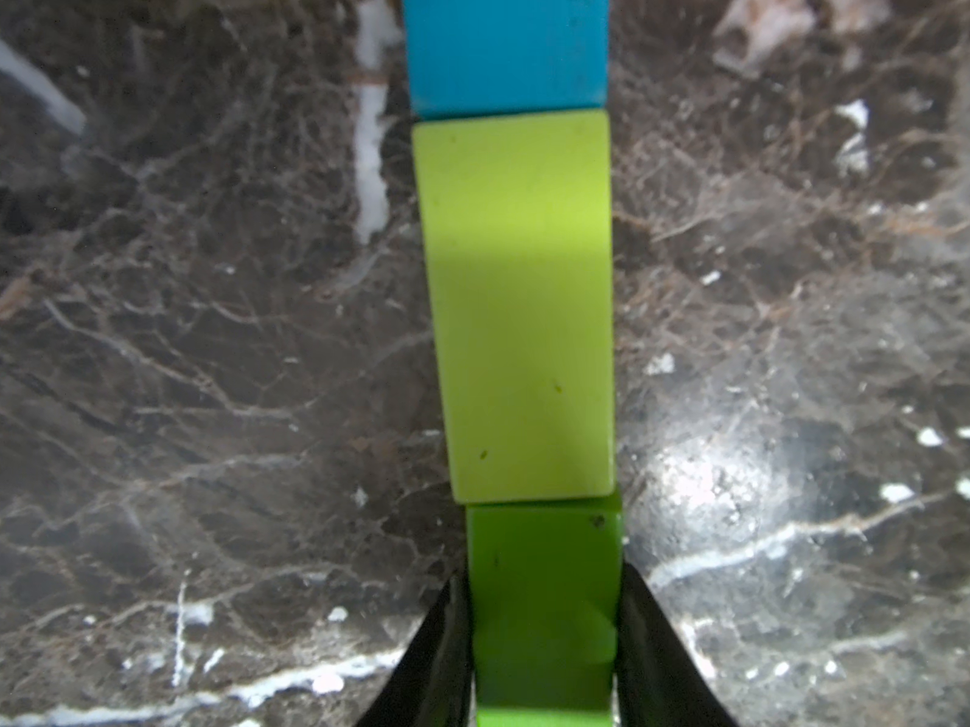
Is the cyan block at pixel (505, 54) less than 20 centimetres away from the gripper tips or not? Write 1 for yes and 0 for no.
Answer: 1
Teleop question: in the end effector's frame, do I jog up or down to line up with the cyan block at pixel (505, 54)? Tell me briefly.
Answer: The gripper should go up.
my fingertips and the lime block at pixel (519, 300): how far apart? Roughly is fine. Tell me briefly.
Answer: 6 centimetres from the fingertips.
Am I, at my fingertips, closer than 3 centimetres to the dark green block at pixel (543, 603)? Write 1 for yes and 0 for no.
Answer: 1
